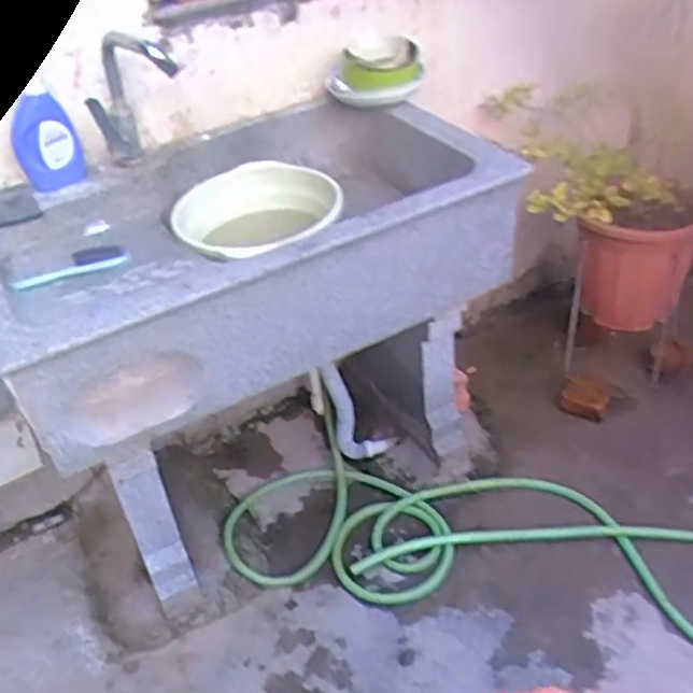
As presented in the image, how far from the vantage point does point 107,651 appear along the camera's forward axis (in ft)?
4.66

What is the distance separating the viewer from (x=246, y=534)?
159.3 cm

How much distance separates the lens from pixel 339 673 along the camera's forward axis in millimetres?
1360

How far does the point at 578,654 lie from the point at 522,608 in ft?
0.45

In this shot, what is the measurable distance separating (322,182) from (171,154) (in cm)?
28.1

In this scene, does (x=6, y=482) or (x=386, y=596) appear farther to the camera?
(x=6, y=482)

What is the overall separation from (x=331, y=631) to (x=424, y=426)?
46.6 centimetres

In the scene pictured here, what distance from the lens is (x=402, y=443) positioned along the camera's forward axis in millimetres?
1666

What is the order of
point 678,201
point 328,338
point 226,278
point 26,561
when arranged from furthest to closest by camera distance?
point 26,561 → point 678,201 → point 328,338 → point 226,278

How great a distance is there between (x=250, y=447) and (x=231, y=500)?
178 millimetres

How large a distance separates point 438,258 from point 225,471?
2.713 feet

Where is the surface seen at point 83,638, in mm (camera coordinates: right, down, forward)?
(-521, 578, 1432)

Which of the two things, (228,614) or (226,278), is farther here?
(228,614)

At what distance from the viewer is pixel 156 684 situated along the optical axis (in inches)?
54.04

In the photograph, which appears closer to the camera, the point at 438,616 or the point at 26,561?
the point at 438,616

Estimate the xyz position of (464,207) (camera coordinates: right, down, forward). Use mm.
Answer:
(185, -219, 1138)

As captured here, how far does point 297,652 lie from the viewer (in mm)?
1393

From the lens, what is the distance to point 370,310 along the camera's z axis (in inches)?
45.84

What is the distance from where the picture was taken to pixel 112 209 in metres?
1.28

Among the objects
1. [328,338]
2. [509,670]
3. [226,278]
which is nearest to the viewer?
[226,278]

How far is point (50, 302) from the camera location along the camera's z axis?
1036 millimetres

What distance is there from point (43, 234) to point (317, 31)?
65.4 cm

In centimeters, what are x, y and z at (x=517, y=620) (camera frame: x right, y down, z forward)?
(32.6, 52.3, 138.1)
